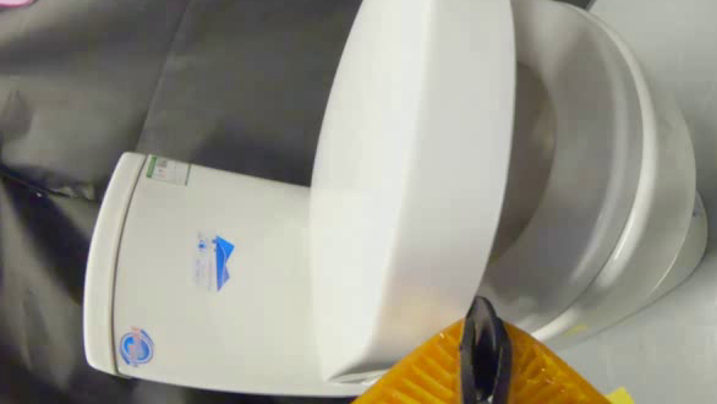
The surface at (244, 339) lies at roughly 46.3 cm from the camera.
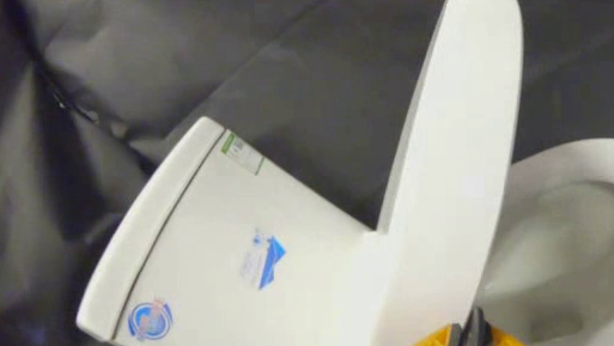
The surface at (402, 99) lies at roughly 71.2 cm from the camera.
